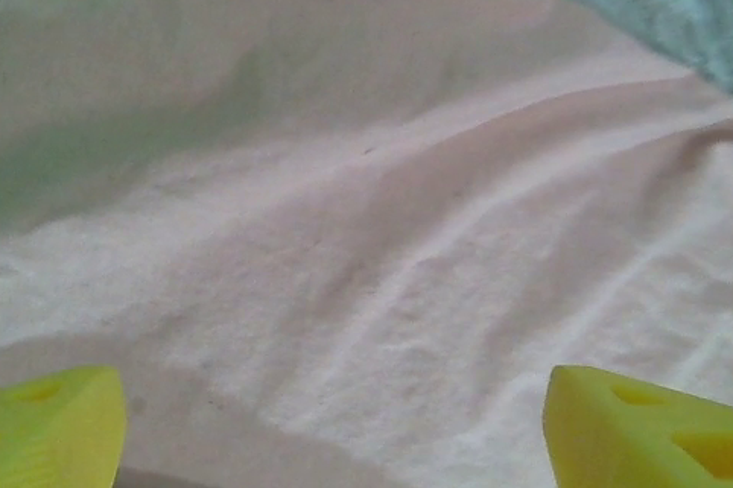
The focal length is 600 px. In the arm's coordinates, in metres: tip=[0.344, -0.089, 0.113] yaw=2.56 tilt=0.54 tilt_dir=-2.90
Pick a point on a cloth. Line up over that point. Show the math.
Cloth: pixel (207, 122)
Where the gripper would land: (214, 272)
Gap right in the picture ~ -0.002 m
Gap up in the picture ~ 0.047 m
Picture right, in the arm's axes = (cos(yaw), sin(yaw)) = (cos(2.56), sin(2.56)) = (-0.836, 0.549)
Picture up, in the arm's axes = (-sin(yaw), cos(yaw)) = (-0.549, -0.836)
Move = gap right * picture right + gap up * picture up = -0.002 * (-0.836, 0.549) + 0.047 * (-0.549, -0.836) = (-0.024, -0.040) m
New position = tip + move = (0.344, -0.089) + (-0.024, -0.040) = (0.320, -0.129) m
Distance to move = sqrt((-0.024)**2 + (-0.040)**2) = 0.047 m
Lined up to begin with (within 0.02 m)? 0.047 >= 0.02, so no
